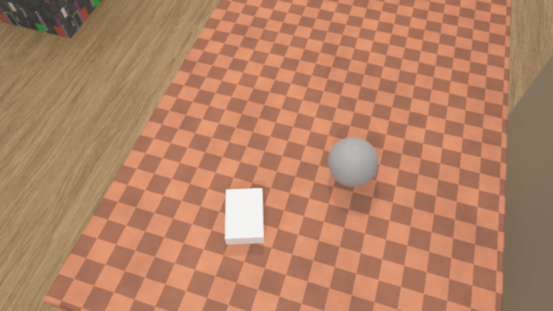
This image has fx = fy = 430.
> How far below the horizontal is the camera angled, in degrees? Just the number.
58
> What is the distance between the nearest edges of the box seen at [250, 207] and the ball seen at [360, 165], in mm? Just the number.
93
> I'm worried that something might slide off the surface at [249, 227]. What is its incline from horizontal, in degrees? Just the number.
0
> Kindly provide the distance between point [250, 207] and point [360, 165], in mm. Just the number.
151
